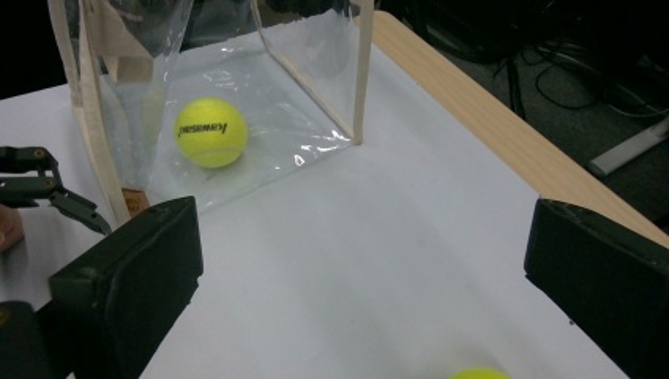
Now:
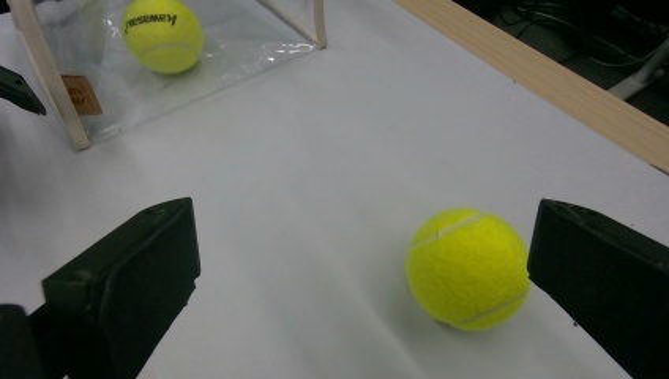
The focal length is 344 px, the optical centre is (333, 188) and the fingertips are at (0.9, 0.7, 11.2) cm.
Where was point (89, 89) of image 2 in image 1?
[145, 200]
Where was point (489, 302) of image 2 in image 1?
out of view
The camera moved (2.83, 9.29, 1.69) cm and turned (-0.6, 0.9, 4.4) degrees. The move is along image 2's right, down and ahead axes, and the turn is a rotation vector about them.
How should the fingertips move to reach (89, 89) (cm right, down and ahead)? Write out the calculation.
In image 1: (145, 200)
Lens distortion: small
With the camera's turn undone = (145, 200) rotated by (0.6, -0.9, -4.4) degrees = (139, 211)
Shift in y = 211 - 89 = 122 px
Pixels from centre = 211 - 188 = 23 px
Depth = (focal length × move down - pixels from centre × move ahead) / shift = (344 × 9.29 - 23 × 1.69) / 122 = (3195.76 - 38.87) / 122 = 3156.89 / 122 = 25.9 cm
Right of the camera ≈ -18.6 cm
Down from the camera ≈ -7.6 cm
From the fingertips = (right, down, depth) - fingertips = (-18.6, -7.6, 25.9) - (0.9, 0.7, 11.2) = (-19.5, -8.3, 14.7) cm
Between the fingers? no
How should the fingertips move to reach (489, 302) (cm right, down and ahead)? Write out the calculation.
In image 1: out of view, so can't triangulate
Estimated depth ≈ 16.4 cm
Right of the camera = (x - centre x) × depth / focal length = (489 - 333) × 16.4 / 344 = 7.4 cm
Down from the camera = (y - centre y) × depth / focal length = (302 - 188) × 16.4 / 344 = 5.4 cm
From the fingertips = (right, down, depth) - fingertips = (7.4, 5.4, 16.4) - (0.9, 0.7, 11.2) = (6.5, 4.7, 5.2) cm
Between the fingers? no
